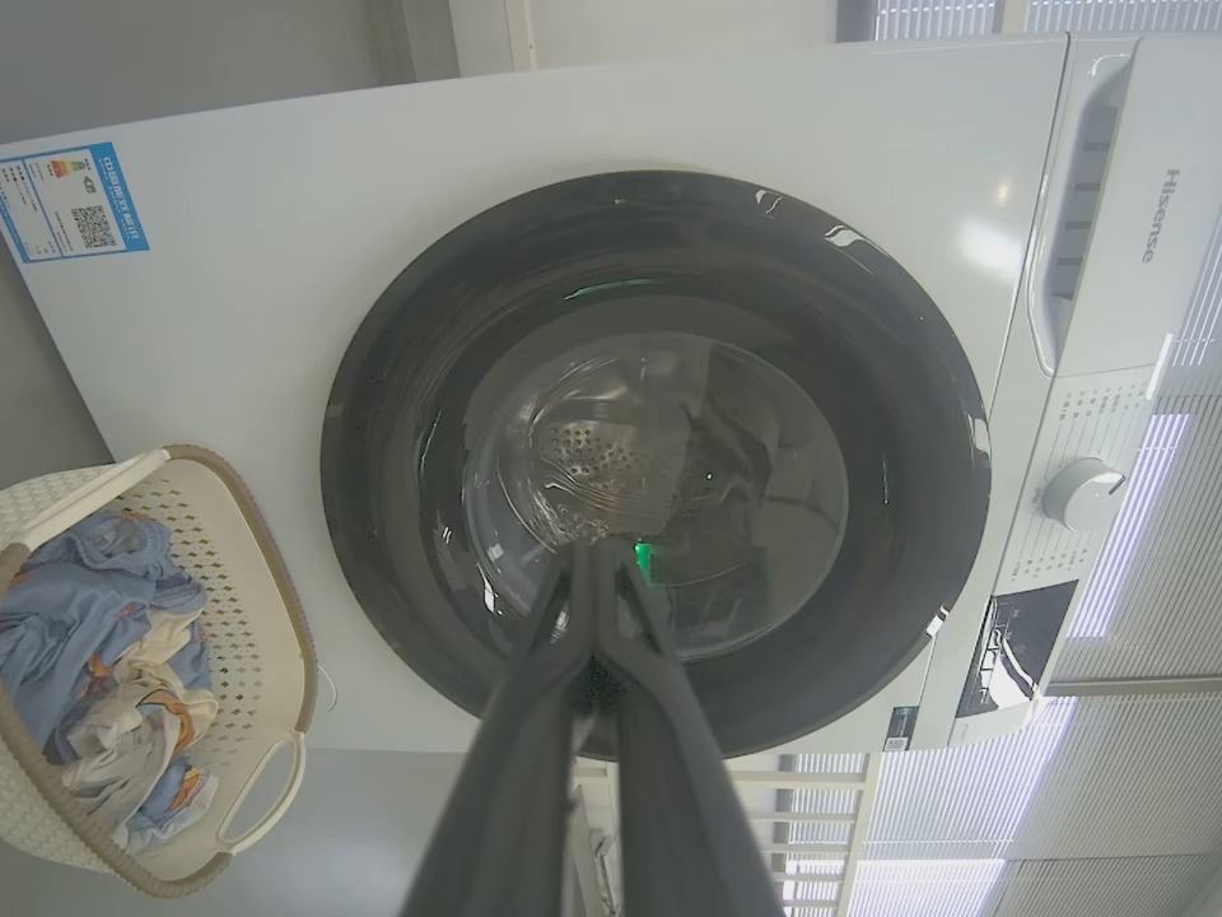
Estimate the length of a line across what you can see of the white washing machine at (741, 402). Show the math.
Actual size ≈ 77.0 cm
Opposite edges: (102, 433), (1156, 383)
Size in the image = √((1156 − 102)² + (433 − 383)²) = 1055 px
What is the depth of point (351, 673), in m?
0.592
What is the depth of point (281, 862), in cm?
72.5
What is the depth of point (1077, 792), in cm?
183.0
